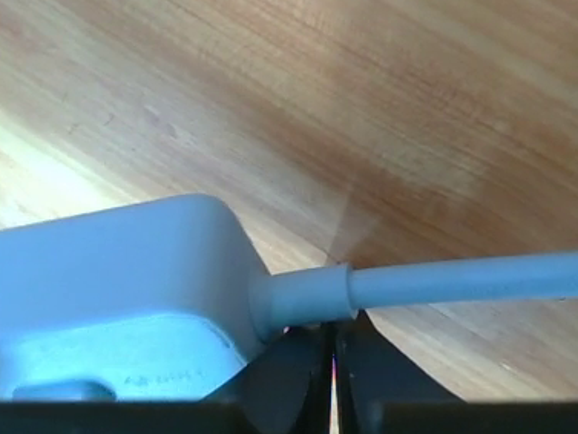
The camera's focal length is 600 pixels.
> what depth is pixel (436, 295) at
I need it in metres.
0.105 m
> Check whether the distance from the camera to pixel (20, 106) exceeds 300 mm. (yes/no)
no
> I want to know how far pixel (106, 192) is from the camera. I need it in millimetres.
183 mm
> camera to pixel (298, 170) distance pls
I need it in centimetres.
12.4 cm
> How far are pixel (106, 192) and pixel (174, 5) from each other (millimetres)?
86 mm
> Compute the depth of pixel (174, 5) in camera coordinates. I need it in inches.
4.3 in
